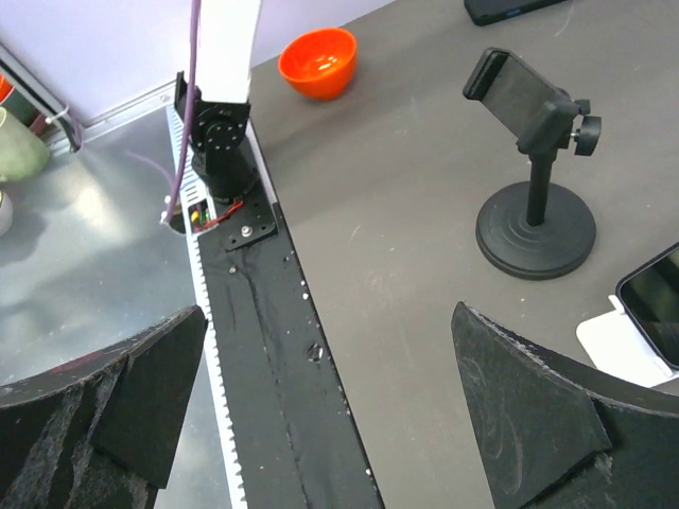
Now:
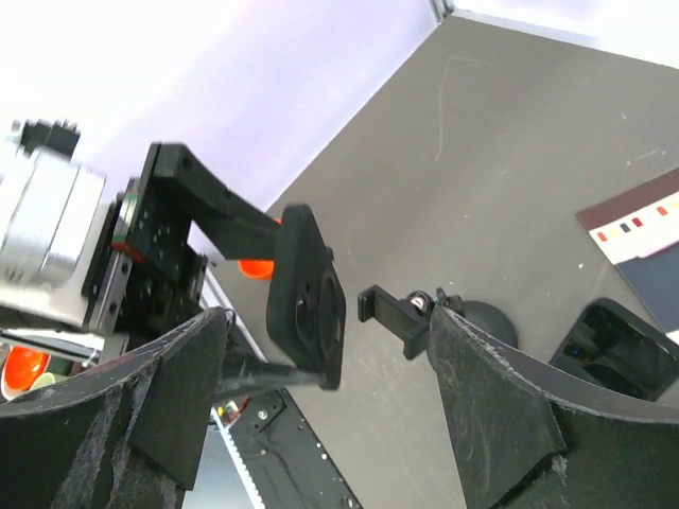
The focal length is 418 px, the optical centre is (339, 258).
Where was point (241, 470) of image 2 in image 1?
[198, 282]
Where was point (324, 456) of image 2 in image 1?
[305, 296]
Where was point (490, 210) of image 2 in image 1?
[606, 102]
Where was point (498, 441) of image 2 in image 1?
on the gripper
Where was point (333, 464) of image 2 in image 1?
[313, 308]
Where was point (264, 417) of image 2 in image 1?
[247, 234]
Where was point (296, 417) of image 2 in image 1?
[285, 247]
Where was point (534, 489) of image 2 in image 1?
on the gripper
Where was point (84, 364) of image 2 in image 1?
[49, 119]
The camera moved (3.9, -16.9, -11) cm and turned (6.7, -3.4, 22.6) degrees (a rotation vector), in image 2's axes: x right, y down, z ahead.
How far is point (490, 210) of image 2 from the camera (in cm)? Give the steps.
Same point in image 1: (606, 102)
Lens distortion: small
Corrected for the turn = (606, 102) rotated by (-6.7, 3.4, -22.6) degrees = (556, 58)
Disparity in y = 58 - 210 = -152 px
Pixels from centre = 58 - 258 = -200 px
Depth = (focal length * move down - pixels from centre * move ahead) / disparity = (418 * (-16.9) - (-200) * (-11)) / (-152) = (-7064.2 - 2200) / (-152) = -9264.2 / (-152) = 60.9 cm
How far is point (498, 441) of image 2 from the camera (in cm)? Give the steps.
Same point in image 1: it moves with the camera, so can't triangulate
Depth ~ 8.8 cm
